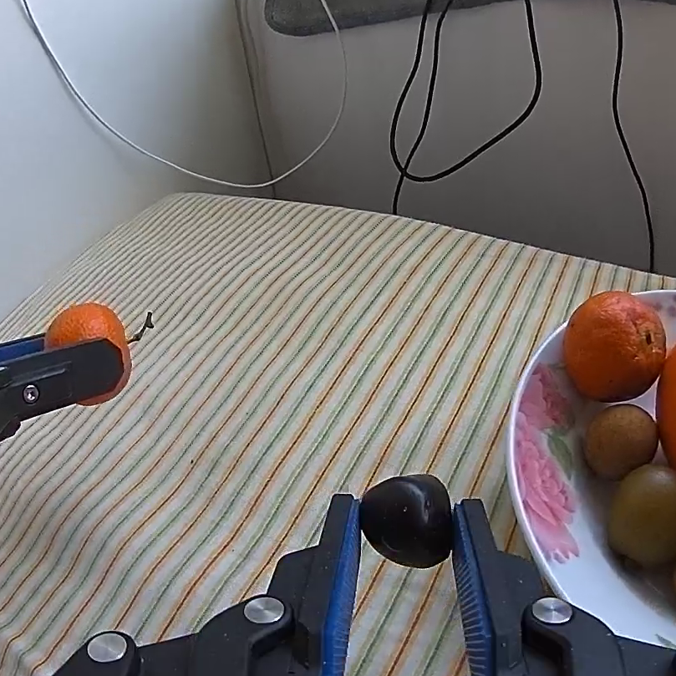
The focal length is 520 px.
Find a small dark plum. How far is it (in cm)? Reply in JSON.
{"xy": [406, 520], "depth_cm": 11.4}
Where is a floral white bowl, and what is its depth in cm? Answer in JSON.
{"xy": [536, 424], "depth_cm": 16.8}
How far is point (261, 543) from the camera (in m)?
0.18
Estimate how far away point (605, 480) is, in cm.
16.9
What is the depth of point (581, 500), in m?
0.16
